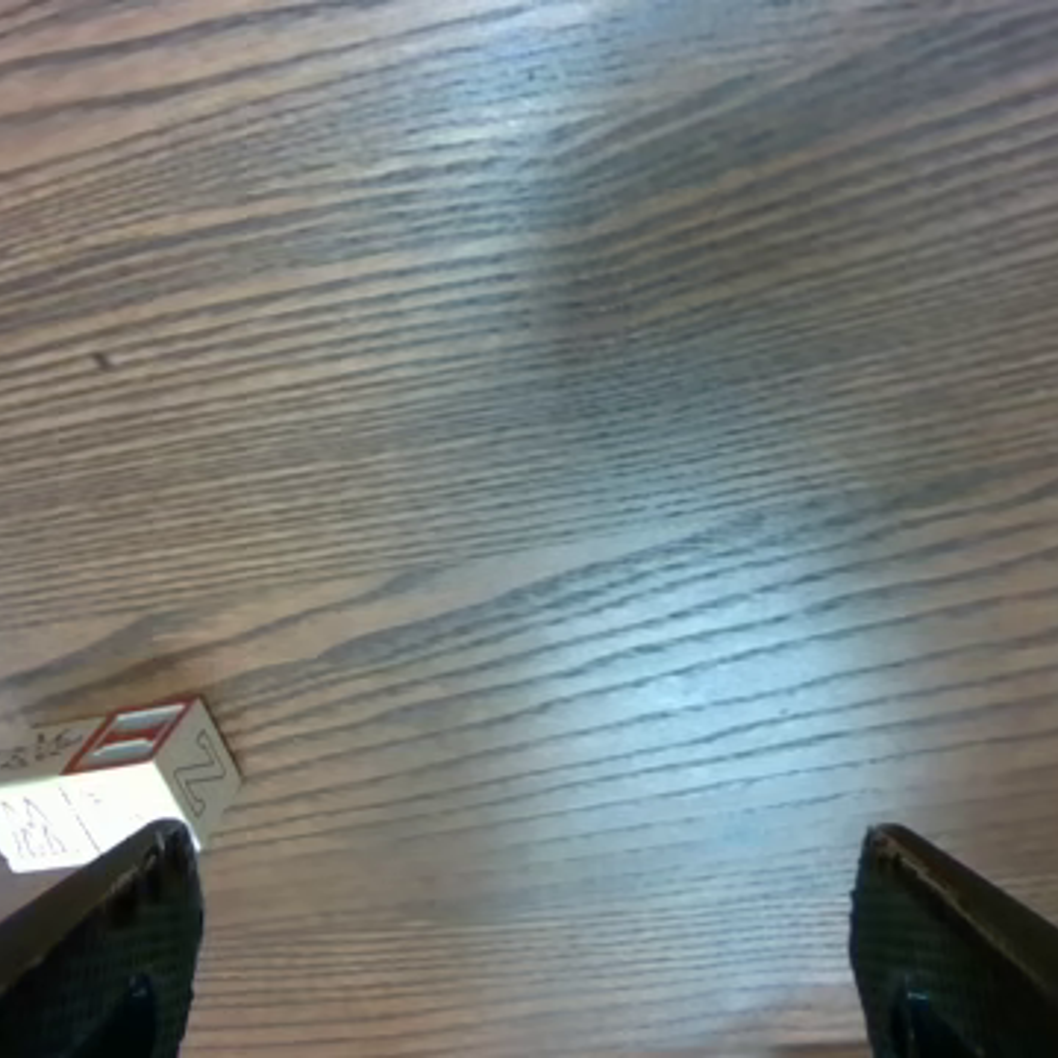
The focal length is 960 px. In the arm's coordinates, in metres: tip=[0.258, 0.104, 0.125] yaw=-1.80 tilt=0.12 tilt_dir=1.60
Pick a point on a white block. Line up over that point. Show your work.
White block: at (127, 768)
Going straight down, the gripper lands at: (592, 418)
Offset right in the picture ~ -0.114 m
Offset up in the picture ~ -0.089 m
Picture right, in the arm's axes = (cos(yaw), sin(yaw)) = (cos(-1.80), sin(-1.80)) = (-0.227, -0.974)
Picture up, in the arm's axes = (-sin(yaw), cos(yaw)) = (0.974, -0.227)
Move = offset right * picture right + offset up * picture up = -0.114 * (-0.227, -0.974) + (-0.089) * (0.974, -0.227) = (-0.061, 0.131) m
Target = tip + move = (0.258, 0.104) + (-0.061, 0.131) = (0.197, 0.235) m
Length of the move = sqrt((-0.061)**2 + 0.131**2) = 0.145 m
Already lined up (within 0.02 m)? 0.145 >= 0.02, so no
